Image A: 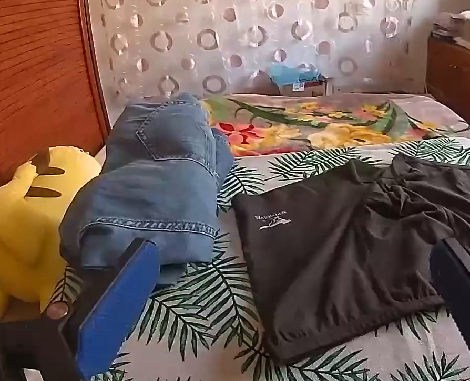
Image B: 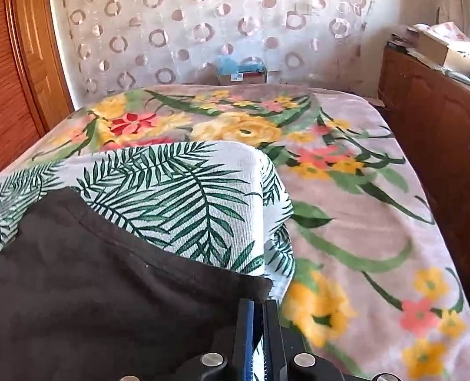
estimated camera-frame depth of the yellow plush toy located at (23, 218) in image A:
0.555 m
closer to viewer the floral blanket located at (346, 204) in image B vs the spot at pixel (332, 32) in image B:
the floral blanket located at (346, 204) in image B
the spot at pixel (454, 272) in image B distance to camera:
0.427 m
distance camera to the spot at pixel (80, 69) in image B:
1.845 m
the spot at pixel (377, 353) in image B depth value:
0.322 m
